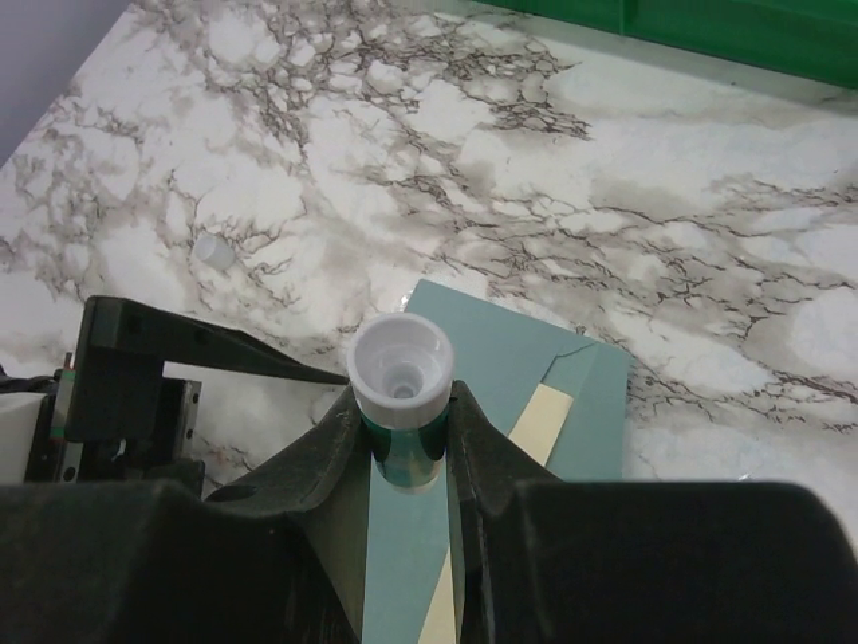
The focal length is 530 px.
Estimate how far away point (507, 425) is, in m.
0.268
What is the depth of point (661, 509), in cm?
3.3
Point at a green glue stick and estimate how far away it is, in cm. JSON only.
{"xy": [401, 383], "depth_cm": 10.9}
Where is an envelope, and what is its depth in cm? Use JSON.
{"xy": [503, 353], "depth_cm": 28.1}
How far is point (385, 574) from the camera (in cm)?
26.6
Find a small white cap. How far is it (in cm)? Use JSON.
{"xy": [212, 250], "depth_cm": 36.1}
